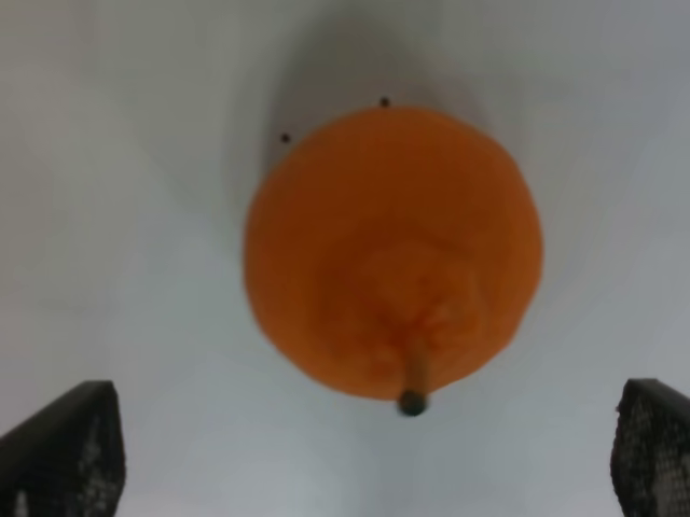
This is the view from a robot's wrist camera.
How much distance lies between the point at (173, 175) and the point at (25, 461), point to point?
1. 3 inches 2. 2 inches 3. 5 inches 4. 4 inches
3.
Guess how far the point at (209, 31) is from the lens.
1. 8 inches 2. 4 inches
1.
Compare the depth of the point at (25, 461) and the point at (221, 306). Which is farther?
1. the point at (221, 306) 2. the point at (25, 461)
1.
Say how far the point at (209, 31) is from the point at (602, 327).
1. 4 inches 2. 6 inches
2.
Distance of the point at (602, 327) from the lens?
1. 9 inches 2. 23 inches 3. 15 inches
1.
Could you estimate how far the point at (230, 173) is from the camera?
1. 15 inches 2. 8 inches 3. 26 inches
2.
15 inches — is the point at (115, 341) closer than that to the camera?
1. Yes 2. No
1.
